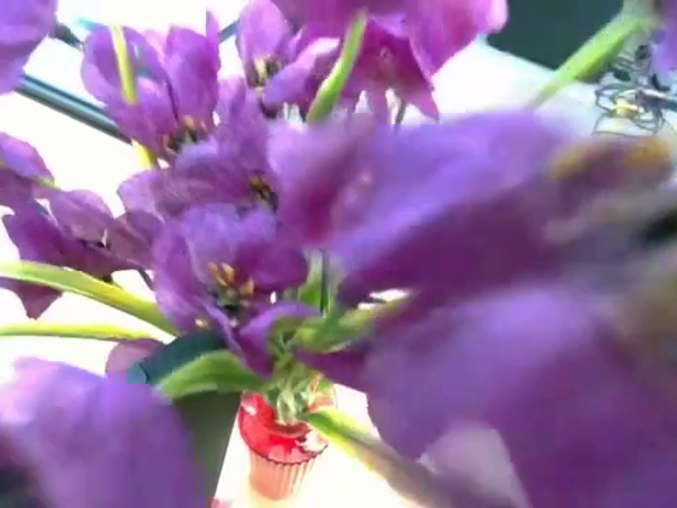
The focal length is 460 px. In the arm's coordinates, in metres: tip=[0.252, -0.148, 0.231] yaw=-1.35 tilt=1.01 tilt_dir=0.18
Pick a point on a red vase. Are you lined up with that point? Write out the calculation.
Red vase: pixel (275, 481)
Where the gripper would land if it went straight down: (317, 494)
Error right in the image: about -0.027 m
Error up in the image: about 0.000 m
Image right, in the arm's axes = (cos(yaw), sin(yaw)) = (cos(-1.35), sin(-1.35)) = (0.219, -0.976)
Image up, in the arm's axes = (-sin(yaw), cos(yaw)) = (0.976, 0.219)
Move = error right * image right + error up * image up = -0.027 * (0.219, -0.976) + 0.000 * (0.976, 0.219) = (-0.006, 0.026) m
Target = tip + move = (0.252, -0.148) + (-0.006, 0.026) = (0.246, -0.122) m
Length of the move = sqrt((-0.006)^2 + 0.026^2) = 0.027 m
Lined up (within 0.02 m)? 0.027 >= 0.02, so no
